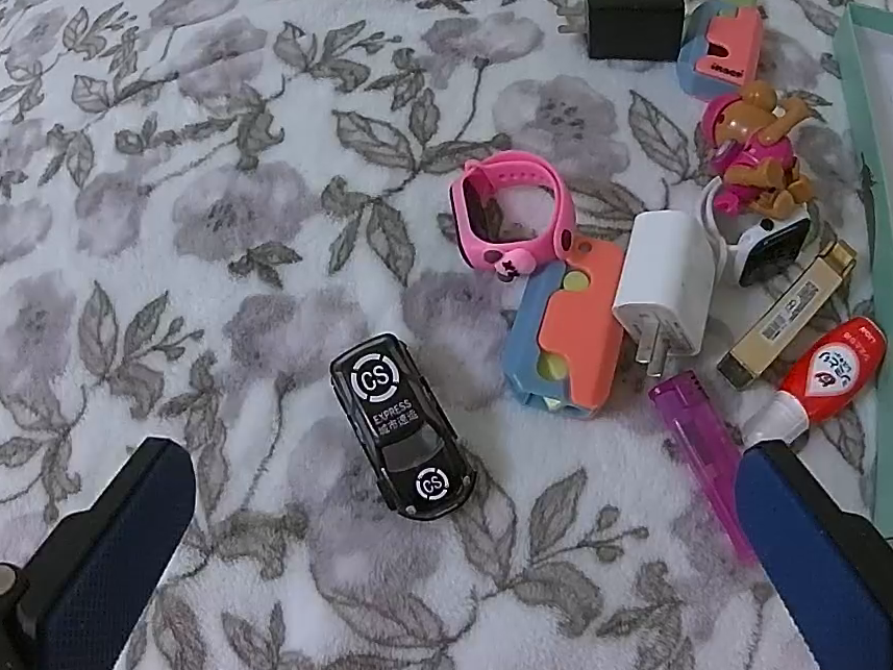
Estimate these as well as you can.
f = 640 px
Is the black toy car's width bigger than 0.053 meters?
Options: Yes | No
No
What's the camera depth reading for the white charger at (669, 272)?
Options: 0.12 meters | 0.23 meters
0.23 meters
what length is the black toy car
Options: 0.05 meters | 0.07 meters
0.07 meters
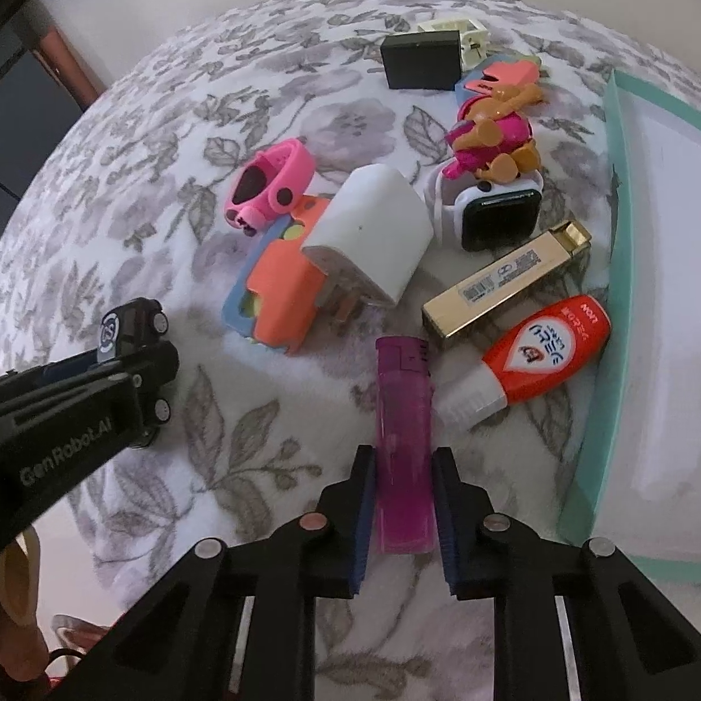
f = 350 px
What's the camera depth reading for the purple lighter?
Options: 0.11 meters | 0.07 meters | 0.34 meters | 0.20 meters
0.11 meters
